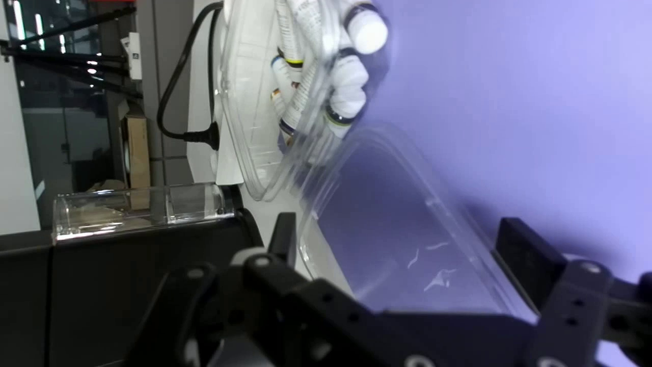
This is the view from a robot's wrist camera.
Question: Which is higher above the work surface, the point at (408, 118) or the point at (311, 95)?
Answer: The point at (311, 95)

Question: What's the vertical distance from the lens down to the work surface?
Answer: 15.9 cm

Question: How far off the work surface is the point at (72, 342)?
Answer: 21.6 cm

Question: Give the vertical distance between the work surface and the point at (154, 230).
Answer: 12.6 cm

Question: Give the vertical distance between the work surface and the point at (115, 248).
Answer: 17.2 cm

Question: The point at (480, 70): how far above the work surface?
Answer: 0.0 cm

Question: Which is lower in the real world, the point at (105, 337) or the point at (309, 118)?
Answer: The point at (309, 118)

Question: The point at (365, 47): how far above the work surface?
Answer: 1.8 cm

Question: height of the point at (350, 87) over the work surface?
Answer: 2.6 cm

